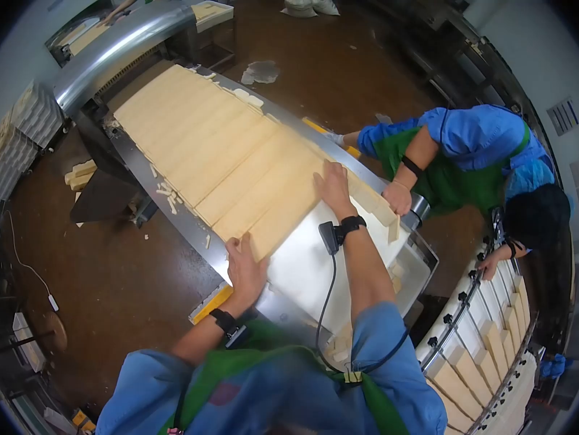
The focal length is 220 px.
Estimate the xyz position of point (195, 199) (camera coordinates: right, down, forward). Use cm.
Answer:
(-26.3, -5.1, 58.2)

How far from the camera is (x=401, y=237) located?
63.5cm

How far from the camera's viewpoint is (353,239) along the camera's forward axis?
429 mm

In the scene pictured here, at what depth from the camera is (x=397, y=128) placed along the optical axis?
38.01 inches

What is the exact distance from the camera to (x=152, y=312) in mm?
1356

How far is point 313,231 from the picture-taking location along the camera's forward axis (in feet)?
2.070

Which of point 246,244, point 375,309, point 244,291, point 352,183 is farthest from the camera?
point 352,183

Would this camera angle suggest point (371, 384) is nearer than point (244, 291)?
Yes

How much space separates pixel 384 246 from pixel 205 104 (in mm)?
775

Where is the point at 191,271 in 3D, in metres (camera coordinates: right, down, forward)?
(-0.706, 0.382, 1.459)

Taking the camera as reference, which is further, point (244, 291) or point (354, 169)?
point (354, 169)

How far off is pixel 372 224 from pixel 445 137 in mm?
362

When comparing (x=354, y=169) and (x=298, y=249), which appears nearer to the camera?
(x=298, y=249)

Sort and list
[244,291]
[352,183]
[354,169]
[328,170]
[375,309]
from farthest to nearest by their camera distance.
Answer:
[354,169] → [352,183] → [328,170] → [244,291] → [375,309]

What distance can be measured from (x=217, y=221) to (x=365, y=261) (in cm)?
38.3

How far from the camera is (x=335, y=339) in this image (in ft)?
1.823

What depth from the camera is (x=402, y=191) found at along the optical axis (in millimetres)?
620

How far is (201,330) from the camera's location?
37.4 centimetres

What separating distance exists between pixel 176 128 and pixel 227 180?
0.987 feet

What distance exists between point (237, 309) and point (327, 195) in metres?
0.344

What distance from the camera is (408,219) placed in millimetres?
649

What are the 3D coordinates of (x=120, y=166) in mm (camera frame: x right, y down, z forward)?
(-934, -289, 944)

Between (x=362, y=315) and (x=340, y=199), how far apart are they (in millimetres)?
282
